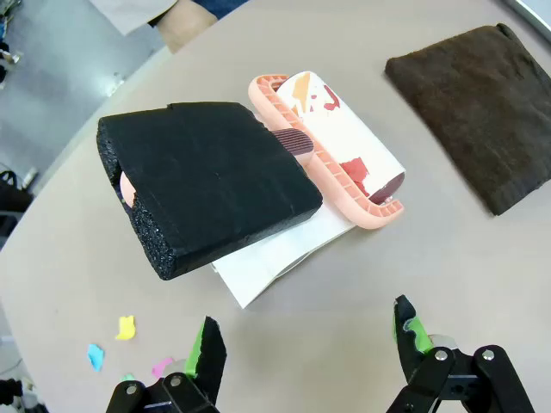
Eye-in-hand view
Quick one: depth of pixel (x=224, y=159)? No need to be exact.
~13 cm

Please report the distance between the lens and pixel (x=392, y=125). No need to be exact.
~25 cm

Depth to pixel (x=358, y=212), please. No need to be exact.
~17 cm

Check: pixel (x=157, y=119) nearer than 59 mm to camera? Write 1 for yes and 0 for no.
0

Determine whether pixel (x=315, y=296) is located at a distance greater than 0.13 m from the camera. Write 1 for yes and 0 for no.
1

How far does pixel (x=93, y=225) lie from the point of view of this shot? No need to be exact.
~28 cm

